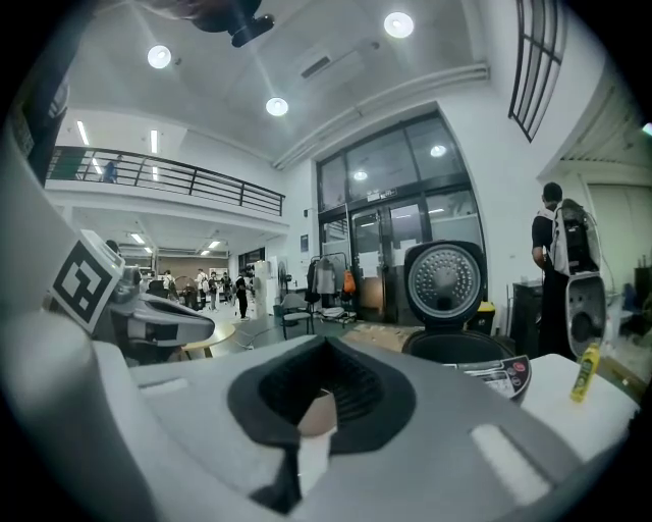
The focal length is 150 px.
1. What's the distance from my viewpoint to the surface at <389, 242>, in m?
2.909 m
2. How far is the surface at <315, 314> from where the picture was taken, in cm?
368.7 cm
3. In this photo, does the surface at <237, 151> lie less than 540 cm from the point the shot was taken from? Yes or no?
Yes
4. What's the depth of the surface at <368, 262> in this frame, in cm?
319.7 cm
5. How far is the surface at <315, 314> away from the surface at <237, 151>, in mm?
5013 mm
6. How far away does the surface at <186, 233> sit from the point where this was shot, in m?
3.521 m
